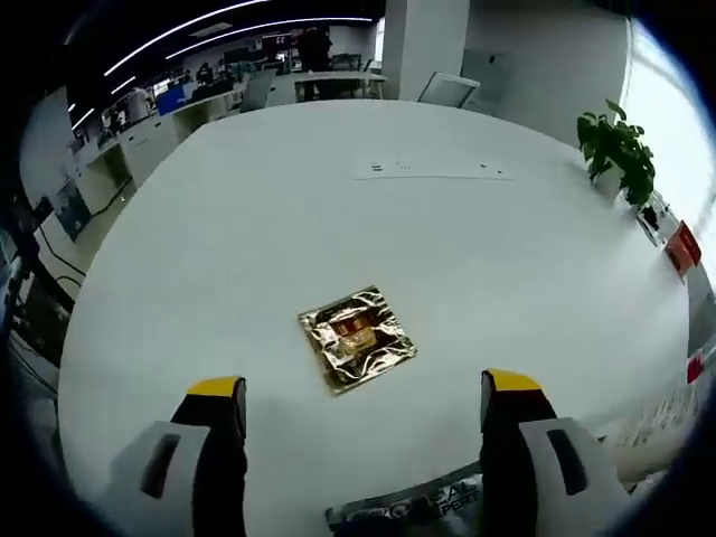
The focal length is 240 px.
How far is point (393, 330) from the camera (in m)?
0.164
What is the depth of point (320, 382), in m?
0.139
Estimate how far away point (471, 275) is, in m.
0.199
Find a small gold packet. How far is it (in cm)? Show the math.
Position in the image: (359, 340)
Opposite edges: (317, 355), (396, 319)
Size in pixels = √((396 − 317)² + (355 − 319)²) = 87 px
Actual size ≈ 6.1 cm
Distance from the camera = focal length × actual size / size in pixels = 240 × 6.1 / 87 = 16.8 cm
